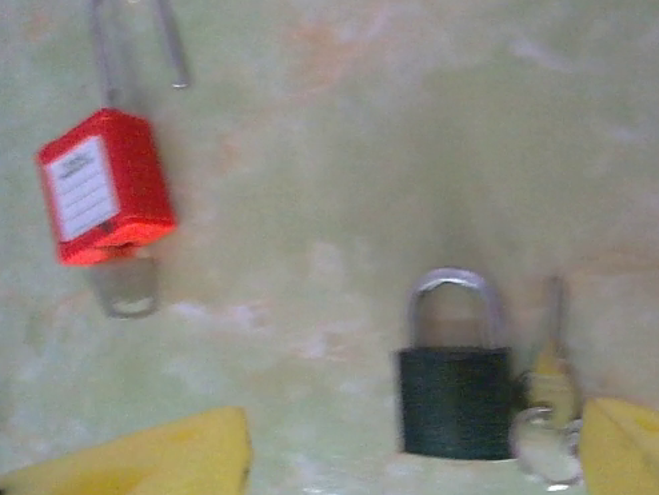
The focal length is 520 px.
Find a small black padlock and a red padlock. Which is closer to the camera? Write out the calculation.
Small black padlock: at (456, 390), depth ≈ 13.7 cm
Red padlock: at (110, 204), depth ≈ 17.4 cm
Comparison: 13.7 < 17.4
Answer: small black padlock
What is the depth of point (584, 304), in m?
0.138
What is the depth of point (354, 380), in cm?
16.1
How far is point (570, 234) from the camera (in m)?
0.140
